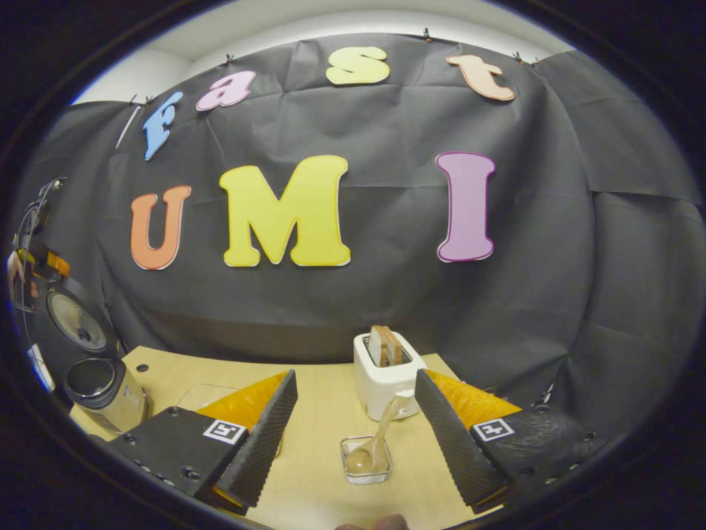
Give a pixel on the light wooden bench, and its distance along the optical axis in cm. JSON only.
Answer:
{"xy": [318, 412], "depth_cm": 45.8}

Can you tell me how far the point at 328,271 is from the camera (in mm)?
598

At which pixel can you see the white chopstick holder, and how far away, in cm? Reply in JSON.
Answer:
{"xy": [384, 375], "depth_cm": 41.5}

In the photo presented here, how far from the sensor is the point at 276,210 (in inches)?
23.03

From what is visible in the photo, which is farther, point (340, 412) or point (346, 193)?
point (346, 193)

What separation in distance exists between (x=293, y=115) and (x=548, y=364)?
117.4 cm

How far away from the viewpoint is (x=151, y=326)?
0.66 meters

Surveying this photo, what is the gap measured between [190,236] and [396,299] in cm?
64.2

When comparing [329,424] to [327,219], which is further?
[327,219]

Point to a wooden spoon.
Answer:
(371, 445)

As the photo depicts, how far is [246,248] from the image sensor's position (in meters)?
0.61

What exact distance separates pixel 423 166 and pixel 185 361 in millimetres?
1022

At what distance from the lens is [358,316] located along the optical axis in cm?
62.3

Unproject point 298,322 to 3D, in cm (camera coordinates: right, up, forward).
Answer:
(-14.7, -17.3, 62.3)

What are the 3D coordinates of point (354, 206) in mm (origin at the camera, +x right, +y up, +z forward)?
(3, 163, 575)

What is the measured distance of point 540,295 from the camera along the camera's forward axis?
0.58 meters

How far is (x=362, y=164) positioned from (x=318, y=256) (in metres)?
0.29

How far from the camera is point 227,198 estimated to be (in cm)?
60.1

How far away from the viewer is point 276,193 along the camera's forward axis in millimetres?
584
